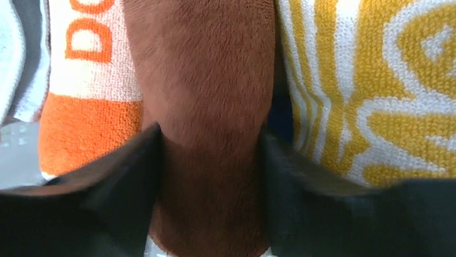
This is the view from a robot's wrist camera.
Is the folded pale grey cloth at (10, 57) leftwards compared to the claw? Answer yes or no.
yes
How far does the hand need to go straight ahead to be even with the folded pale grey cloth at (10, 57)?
Looks like 5.7 cm.
